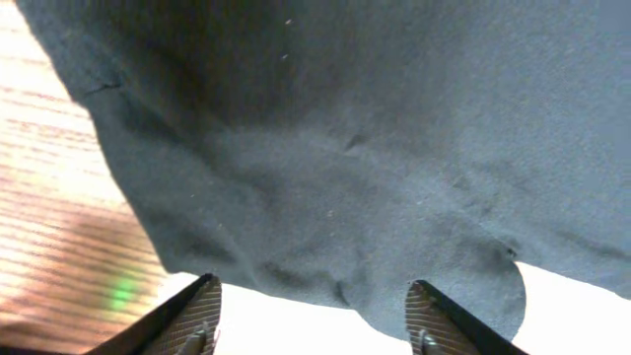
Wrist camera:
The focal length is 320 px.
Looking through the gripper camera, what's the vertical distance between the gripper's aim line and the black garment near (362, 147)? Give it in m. 0.027 up
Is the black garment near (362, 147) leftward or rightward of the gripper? right
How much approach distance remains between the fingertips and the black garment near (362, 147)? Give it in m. 0.050
